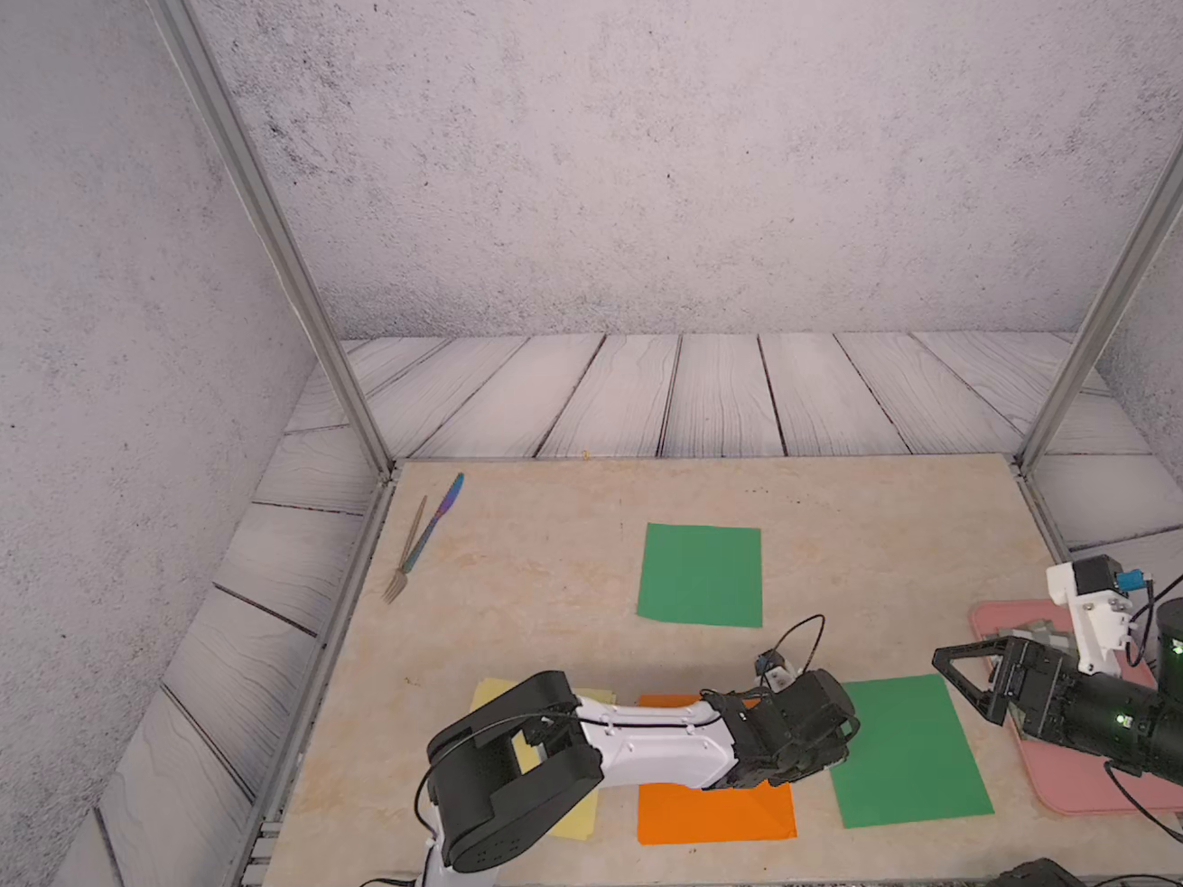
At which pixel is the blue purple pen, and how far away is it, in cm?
(455, 487), 121.0 cm
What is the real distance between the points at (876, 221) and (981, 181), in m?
0.14
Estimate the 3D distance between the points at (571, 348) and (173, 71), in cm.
56.9
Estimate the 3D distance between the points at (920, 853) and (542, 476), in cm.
82.0
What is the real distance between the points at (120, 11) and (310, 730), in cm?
84.7
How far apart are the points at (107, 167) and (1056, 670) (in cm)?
95.6
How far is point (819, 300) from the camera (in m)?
1.04
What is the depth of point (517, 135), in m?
0.86
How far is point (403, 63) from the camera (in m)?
0.80
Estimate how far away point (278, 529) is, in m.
0.95
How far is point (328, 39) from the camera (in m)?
0.78
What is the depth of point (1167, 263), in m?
0.93
